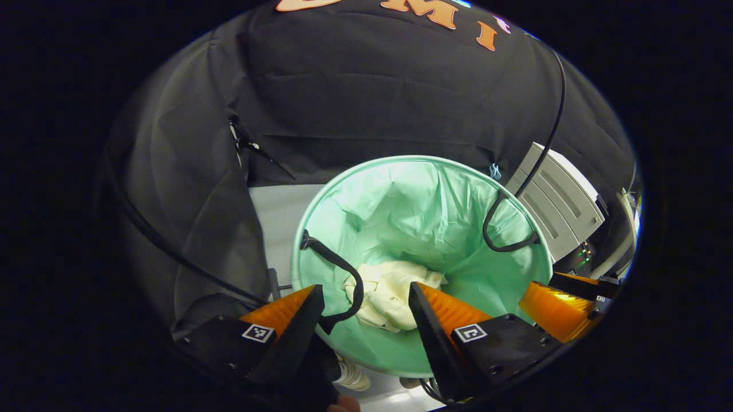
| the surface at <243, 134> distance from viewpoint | 22 in. |
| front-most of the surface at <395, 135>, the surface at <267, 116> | The surface at <267, 116>. |
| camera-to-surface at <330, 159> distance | 30 in. |
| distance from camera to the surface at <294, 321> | 3 in. |
